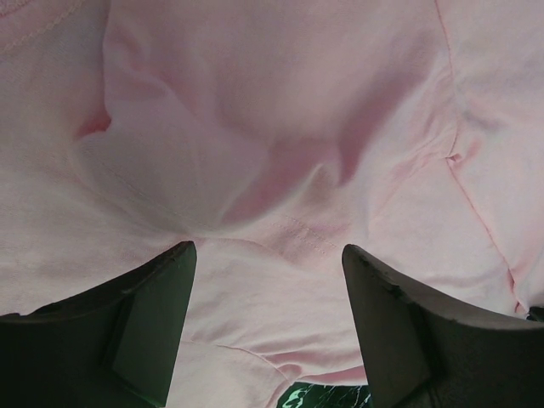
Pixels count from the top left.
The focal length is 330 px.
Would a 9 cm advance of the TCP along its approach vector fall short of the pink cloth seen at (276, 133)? No
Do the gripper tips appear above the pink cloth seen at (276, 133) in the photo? No
